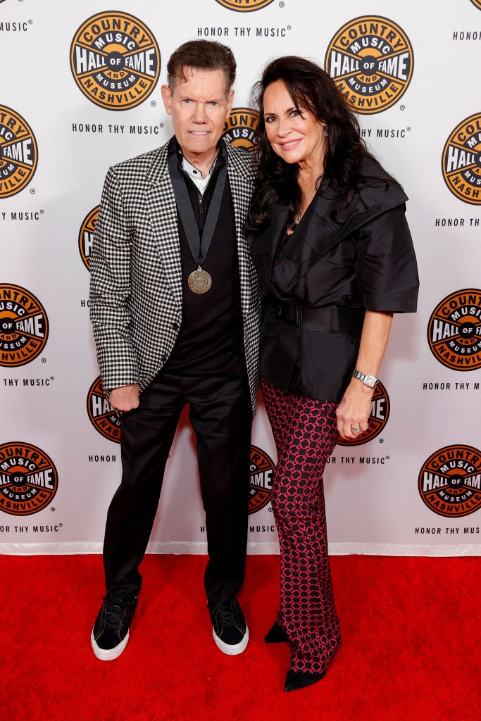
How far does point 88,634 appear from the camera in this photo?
2209mm

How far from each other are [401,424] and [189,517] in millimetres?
1011

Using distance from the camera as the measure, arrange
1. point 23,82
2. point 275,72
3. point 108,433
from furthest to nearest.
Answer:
point 108,433 → point 23,82 → point 275,72

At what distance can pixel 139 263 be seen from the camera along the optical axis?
75.2 inches

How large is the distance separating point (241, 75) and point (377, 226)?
92cm

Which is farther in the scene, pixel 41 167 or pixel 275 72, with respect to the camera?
pixel 41 167

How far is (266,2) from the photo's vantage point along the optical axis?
2.11 meters

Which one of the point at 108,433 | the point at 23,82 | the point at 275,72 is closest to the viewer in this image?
the point at 275,72

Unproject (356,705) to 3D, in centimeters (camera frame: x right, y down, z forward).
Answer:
(37, 110, 193)

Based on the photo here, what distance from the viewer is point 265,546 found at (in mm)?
2719

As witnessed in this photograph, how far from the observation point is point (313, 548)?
6.25ft

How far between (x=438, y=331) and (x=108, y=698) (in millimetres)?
1791

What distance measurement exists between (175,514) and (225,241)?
1328mm

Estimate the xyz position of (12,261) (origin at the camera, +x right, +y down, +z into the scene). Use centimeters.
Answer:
(-89, -39, 236)

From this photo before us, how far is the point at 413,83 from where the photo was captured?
7.17 feet

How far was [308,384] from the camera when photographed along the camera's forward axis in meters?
1.82

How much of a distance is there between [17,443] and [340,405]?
1.48 metres

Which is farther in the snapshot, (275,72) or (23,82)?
(23,82)

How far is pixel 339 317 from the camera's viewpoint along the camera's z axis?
180cm

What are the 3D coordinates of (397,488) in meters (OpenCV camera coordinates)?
(0.69, 0.56, 2.65)

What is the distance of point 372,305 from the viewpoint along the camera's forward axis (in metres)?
1.70

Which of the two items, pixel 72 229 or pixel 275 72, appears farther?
pixel 72 229

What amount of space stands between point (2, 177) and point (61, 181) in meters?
0.22
